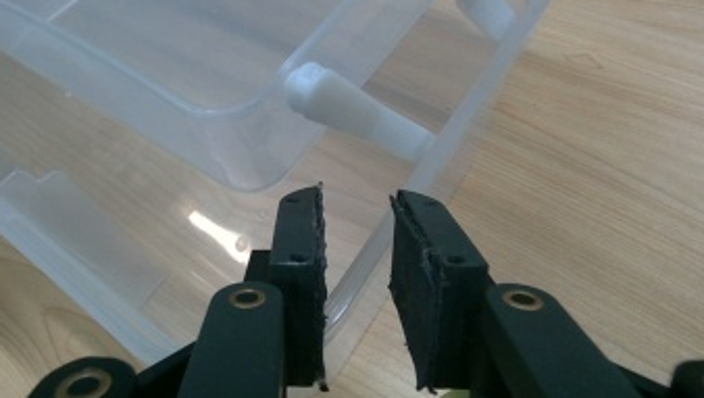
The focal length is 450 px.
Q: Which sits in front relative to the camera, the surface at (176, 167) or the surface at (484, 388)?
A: The surface at (484, 388)
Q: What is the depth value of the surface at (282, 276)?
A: Approximately 0.076 meters
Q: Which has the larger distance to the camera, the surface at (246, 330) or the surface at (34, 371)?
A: The surface at (34, 371)
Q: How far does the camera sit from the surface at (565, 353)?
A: Approximately 0.060 meters
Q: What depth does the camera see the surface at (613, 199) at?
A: Approximately 0.231 meters
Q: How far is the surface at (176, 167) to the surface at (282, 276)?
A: Approximately 0.192 meters
